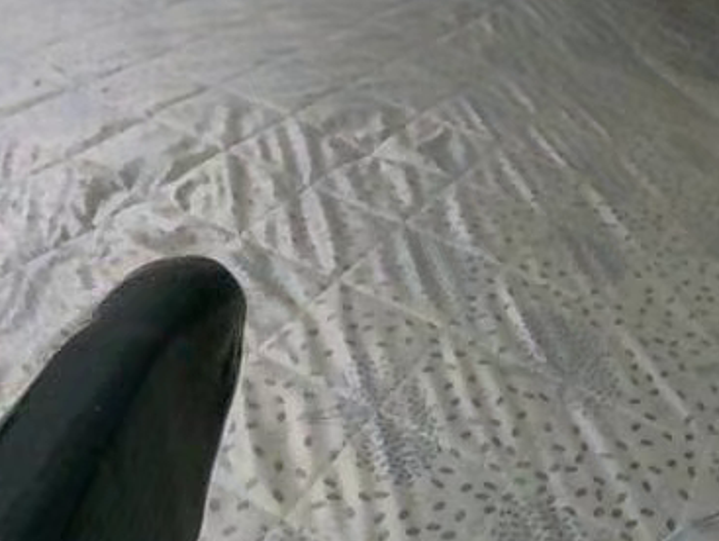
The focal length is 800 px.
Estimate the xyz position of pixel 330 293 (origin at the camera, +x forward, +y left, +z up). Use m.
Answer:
(0.614, 0.022, -0.017)

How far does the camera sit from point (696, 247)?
2.323 feet

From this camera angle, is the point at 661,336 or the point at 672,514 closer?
the point at 672,514

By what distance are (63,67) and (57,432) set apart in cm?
86.6

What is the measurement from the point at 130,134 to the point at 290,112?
0.525ft

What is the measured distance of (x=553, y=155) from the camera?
0.813 metres

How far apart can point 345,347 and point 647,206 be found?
0.366 meters

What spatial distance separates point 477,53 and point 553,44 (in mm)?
134

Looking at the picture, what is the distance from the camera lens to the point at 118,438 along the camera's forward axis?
69 millimetres

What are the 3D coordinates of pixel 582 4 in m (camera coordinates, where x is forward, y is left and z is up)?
(1.183, -0.344, 0.411)

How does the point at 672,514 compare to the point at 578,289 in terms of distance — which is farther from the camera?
the point at 578,289

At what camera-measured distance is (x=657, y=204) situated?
0.759 metres

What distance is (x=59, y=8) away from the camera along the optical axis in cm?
96.7

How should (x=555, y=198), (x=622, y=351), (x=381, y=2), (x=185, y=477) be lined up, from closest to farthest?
(x=185, y=477) → (x=622, y=351) → (x=555, y=198) → (x=381, y=2)

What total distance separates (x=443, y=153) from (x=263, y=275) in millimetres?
262

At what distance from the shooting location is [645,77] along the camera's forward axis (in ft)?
3.300

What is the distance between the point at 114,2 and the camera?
39.08 inches

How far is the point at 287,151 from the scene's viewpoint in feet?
2.506

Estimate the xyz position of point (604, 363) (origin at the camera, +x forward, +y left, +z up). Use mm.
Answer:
(576, -182, -70)

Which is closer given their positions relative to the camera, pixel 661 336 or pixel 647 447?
pixel 647 447

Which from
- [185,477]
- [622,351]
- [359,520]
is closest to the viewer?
[185,477]

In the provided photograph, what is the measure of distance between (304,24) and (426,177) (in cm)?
35.9

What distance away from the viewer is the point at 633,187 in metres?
0.782
